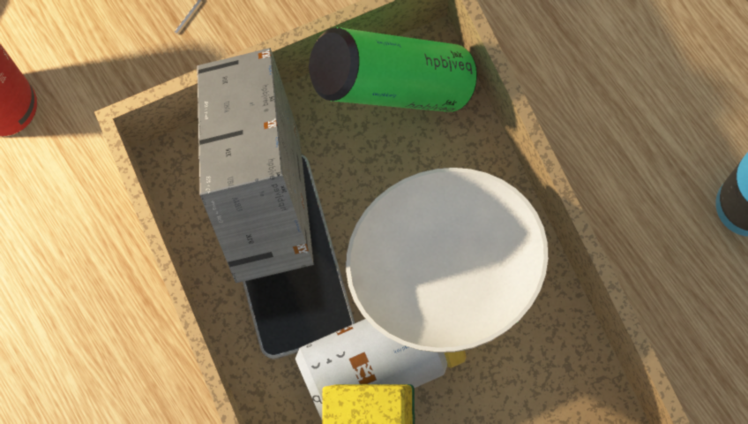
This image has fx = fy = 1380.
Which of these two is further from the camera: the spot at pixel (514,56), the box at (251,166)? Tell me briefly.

The spot at pixel (514,56) sits farther back.

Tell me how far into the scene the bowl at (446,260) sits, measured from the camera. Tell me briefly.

I'd estimate 1017 millimetres.

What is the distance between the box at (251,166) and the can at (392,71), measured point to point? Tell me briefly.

It comes to 136 millimetres.

